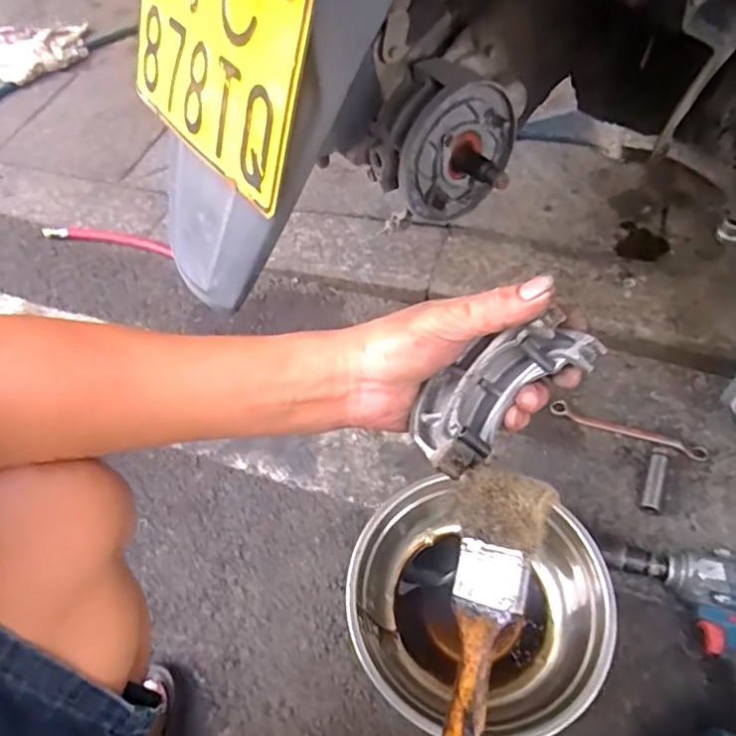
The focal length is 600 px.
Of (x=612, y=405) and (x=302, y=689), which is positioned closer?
(x=302, y=689)

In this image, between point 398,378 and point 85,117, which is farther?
point 85,117

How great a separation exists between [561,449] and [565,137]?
51.0 centimetres

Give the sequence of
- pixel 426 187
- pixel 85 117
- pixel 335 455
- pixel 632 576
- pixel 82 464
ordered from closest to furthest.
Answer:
pixel 82 464 < pixel 426 187 < pixel 632 576 < pixel 335 455 < pixel 85 117

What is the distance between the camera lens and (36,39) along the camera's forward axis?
1273 mm

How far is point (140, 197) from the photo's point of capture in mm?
1042

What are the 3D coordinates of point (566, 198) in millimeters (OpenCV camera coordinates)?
(296, -253, 893)

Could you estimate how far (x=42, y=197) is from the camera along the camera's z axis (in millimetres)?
1043

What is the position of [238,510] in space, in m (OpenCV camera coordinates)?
(-0.157, 0.172, 0.724)

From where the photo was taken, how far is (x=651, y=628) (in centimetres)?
62.5

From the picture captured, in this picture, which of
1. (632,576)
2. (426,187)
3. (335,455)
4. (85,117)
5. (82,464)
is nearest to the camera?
(82,464)

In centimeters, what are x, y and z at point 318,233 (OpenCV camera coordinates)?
(-7.5, -20.6, 91.4)

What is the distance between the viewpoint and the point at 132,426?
0.321 m

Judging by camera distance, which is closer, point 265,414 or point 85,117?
point 265,414

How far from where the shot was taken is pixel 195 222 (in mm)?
467

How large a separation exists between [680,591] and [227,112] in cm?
60.6

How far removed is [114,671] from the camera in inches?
13.27

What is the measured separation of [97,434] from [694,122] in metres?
0.607

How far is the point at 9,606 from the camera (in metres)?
0.288

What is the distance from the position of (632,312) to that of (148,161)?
0.851m

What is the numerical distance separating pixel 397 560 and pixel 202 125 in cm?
46.5

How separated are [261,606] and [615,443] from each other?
1.518ft

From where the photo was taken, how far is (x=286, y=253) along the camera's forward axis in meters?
0.886
